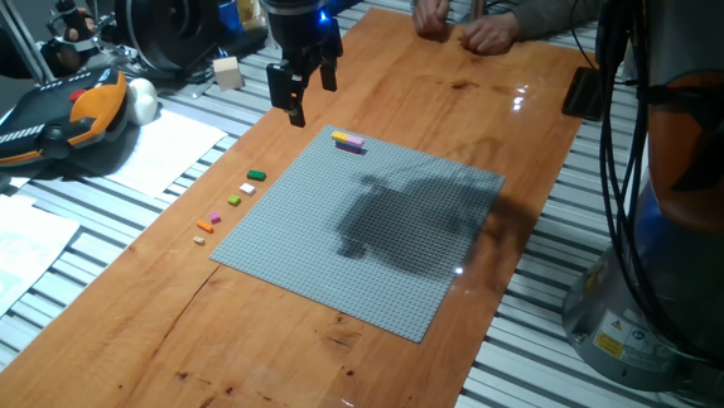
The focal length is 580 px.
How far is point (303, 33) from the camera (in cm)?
71.5
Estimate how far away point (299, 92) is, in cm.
77.1
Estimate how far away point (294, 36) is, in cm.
71.7
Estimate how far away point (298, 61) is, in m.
0.747
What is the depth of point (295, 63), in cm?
74.4
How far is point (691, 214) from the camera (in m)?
0.515
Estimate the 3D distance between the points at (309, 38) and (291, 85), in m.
0.073
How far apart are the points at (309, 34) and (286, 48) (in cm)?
3.6
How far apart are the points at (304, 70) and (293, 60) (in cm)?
2.4
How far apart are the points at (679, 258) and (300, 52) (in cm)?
52.1
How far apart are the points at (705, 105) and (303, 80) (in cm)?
48.0
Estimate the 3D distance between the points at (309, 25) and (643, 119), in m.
0.405
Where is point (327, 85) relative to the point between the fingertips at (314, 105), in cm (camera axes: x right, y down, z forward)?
1.6, -3.4, 2.0
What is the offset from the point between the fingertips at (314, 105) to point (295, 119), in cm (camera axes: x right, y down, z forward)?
-2.0, 2.9, -4.8
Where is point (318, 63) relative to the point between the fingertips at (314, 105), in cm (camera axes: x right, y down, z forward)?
1.1, -4.7, -4.8
